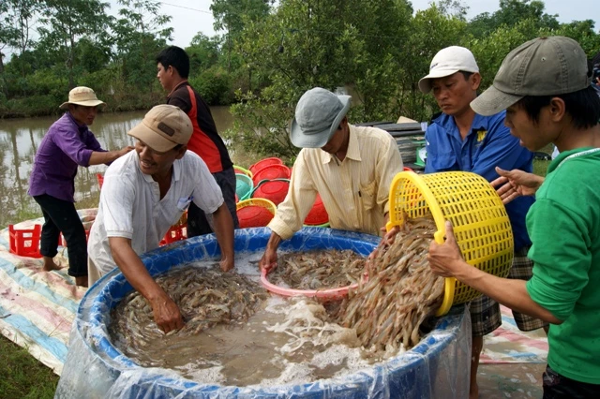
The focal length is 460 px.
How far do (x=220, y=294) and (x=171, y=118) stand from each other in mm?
1227

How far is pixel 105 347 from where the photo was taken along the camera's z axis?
2.29m

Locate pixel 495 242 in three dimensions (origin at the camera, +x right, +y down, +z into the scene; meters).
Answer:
(0.93, 0.20, 2.20)

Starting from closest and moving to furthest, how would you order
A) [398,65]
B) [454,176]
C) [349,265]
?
[454,176] → [349,265] → [398,65]

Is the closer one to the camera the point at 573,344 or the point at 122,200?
the point at 573,344

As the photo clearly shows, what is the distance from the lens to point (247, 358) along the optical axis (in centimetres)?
254

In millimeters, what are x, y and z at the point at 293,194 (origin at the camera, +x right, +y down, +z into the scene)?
(-47, -40, 3547)

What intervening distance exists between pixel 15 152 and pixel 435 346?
17301mm

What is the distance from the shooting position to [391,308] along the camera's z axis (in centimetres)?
246

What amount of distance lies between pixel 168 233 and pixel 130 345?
99.9 inches

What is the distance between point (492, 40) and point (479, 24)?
34980 mm

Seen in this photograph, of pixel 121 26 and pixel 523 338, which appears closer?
pixel 523 338

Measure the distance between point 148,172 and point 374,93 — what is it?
7764mm

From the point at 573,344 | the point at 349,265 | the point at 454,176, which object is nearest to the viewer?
the point at 573,344

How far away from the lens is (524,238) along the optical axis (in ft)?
9.59

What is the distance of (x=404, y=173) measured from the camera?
2354 millimetres

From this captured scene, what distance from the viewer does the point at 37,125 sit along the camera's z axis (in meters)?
23.2

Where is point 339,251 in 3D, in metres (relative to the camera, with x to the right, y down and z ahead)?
(0.33, 0.43, 3.82)

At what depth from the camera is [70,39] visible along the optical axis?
2992cm

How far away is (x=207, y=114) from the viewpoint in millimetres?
4824

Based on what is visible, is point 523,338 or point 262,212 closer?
point 523,338

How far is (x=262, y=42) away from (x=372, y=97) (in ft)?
8.73

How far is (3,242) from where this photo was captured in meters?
6.39
